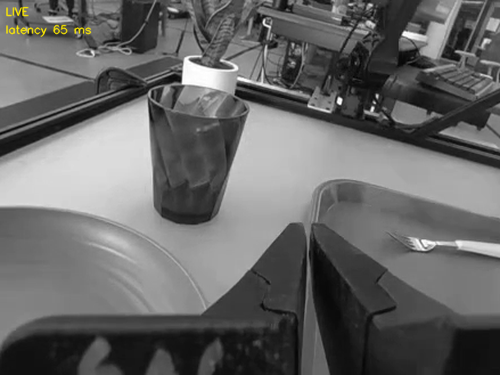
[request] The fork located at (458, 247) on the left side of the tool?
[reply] No
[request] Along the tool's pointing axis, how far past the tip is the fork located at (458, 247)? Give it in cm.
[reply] 27.2 cm
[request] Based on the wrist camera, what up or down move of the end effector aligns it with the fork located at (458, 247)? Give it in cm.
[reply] Down by 16.6 cm
